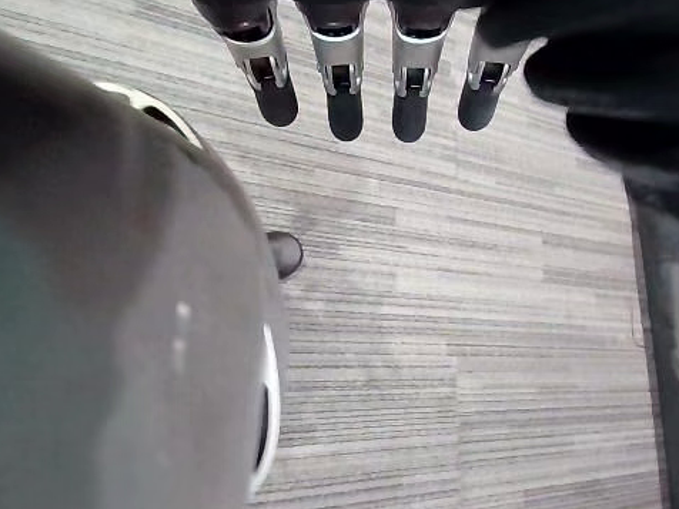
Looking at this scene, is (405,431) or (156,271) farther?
(405,431)

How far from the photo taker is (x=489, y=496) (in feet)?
2.173

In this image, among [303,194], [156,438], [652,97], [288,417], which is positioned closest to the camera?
[652,97]

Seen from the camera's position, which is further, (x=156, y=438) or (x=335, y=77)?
(x=156, y=438)

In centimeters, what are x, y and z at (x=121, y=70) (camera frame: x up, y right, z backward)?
(24.0, -27.9, -60.0)

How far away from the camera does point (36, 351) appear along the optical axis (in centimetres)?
15.9

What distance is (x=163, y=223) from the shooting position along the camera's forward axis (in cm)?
19.6

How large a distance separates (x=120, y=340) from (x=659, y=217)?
6.90 inches

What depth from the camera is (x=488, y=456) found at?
673 millimetres

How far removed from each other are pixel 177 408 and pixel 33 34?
1.974ft

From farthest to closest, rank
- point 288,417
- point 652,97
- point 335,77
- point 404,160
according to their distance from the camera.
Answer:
1. point 404,160
2. point 288,417
3. point 335,77
4. point 652,97

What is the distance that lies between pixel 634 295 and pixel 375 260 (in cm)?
57.3

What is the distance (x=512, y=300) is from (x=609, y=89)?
2.409 ft

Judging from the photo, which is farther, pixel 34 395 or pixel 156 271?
pixel 156 271

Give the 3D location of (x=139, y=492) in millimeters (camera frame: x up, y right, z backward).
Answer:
(-84, -69, -169)

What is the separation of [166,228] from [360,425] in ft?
1.649

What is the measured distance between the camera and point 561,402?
73.2 cm

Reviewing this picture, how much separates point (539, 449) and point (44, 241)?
76.4cm

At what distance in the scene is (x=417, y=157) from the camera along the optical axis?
28.66 inches

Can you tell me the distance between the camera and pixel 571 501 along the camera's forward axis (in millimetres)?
702

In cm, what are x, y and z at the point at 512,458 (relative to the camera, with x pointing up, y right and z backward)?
(-32.5, 27.8, -68.5)

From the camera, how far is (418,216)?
2.325 feet

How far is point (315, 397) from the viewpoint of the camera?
60.9cm
